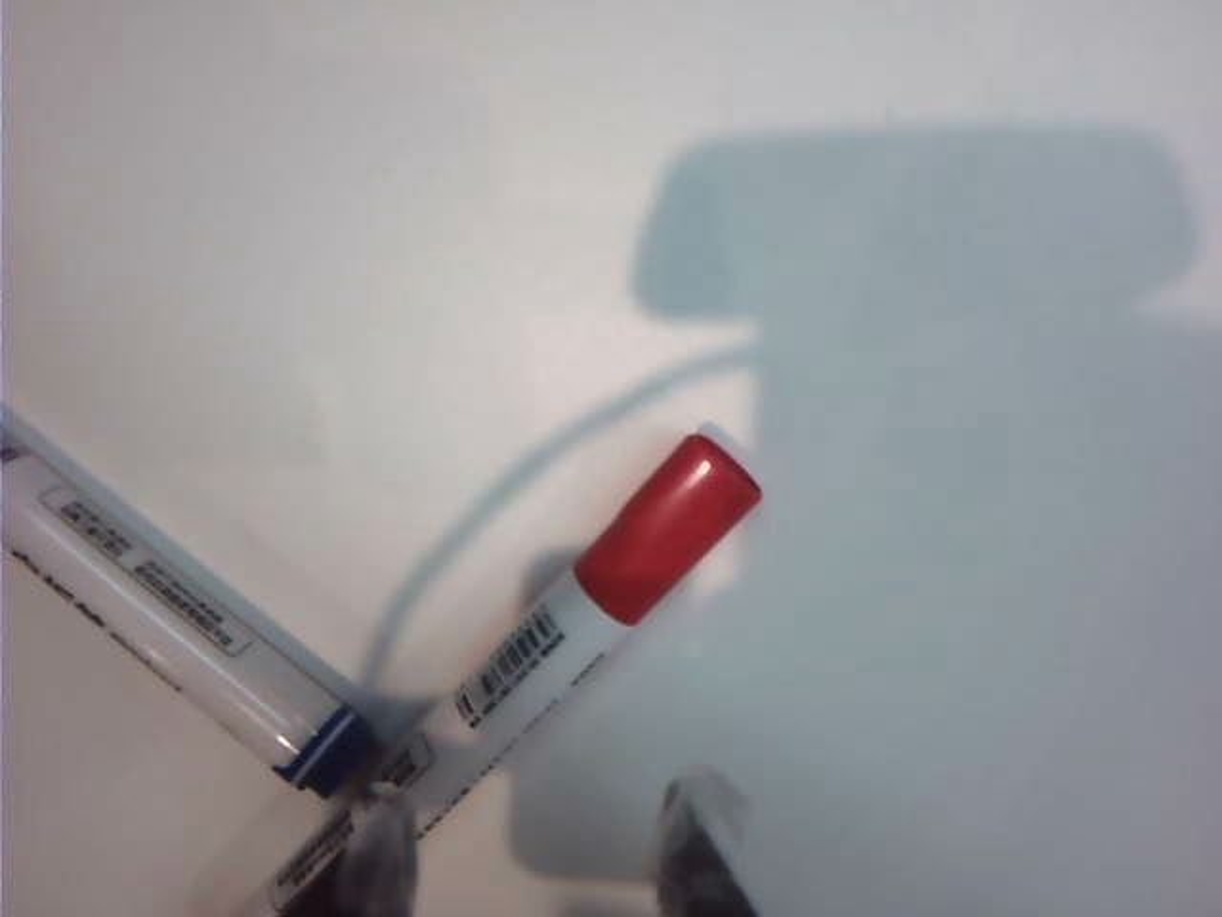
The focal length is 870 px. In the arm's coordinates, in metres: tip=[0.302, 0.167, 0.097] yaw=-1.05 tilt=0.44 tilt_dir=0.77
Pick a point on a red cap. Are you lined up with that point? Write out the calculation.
Red cap: pixel (697, 491)
Going straight down, the gripper lands at: (604, 648)
Offset right in the picture ≈ 0.015 m
Offset up in the picture ≈ 0.026 m
Picture right, in the arm's axes = (cos(yaw), sin(yaw)) = (cos(-1.05), sin(-1.05)) = (0.498, -0.867)
Picture up, in the arm's axes = (-sin(yaw), cos(yaw)) = (0.867, 0.498)
Move = offset right * picture right + offset up * picture up = 0.015 * (0.498, -0.867) + 0.026 * (0.867, 0.498) = (0.030, 0.000) m
Goal = tip + move = (0.302, 0.167) + (0.030, 0.000) = (0.332, 0.167) m
Length of the move = sqrt(0.030^2 + 0.000^2) = 0.030 m
Lined up (within 0.02 m)? 0.030 >= 0.02, so no
